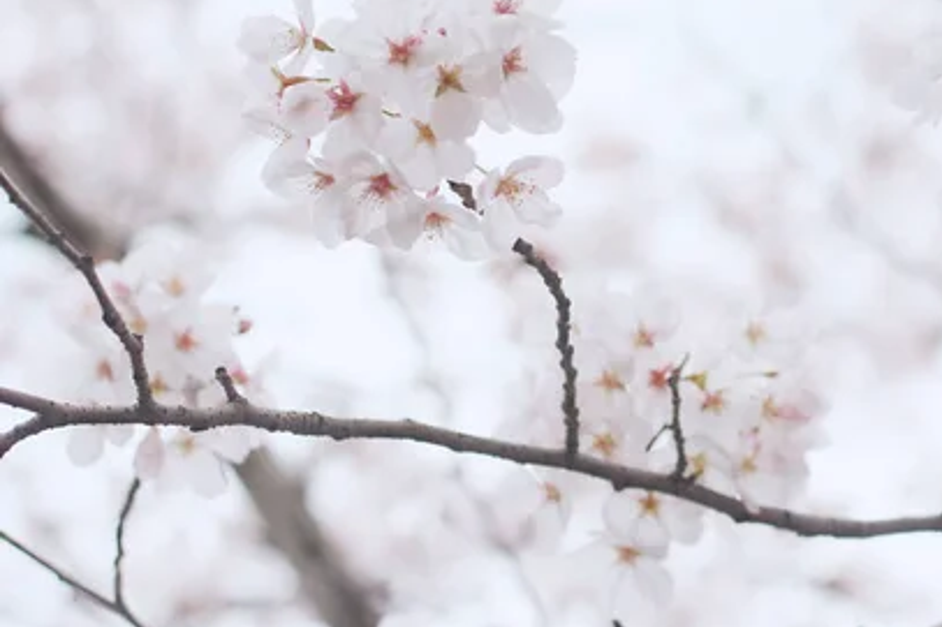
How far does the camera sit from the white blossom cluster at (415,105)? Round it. Around 55cm
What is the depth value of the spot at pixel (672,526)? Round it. Around 70cm
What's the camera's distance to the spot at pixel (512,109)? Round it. Around 58cm
